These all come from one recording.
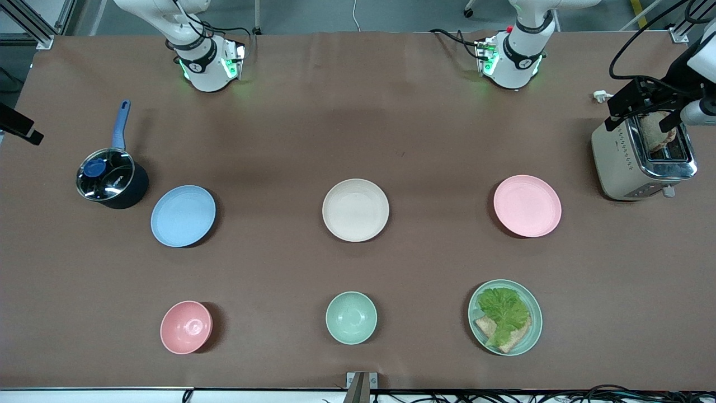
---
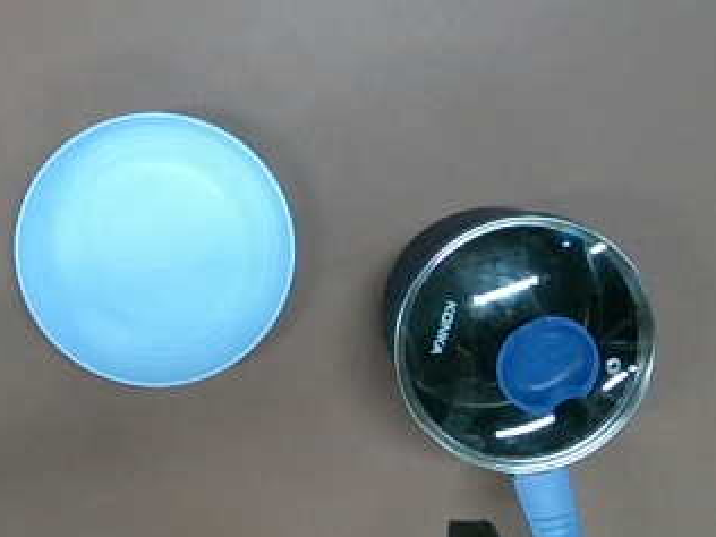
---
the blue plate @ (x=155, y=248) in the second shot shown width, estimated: 20.0 cm
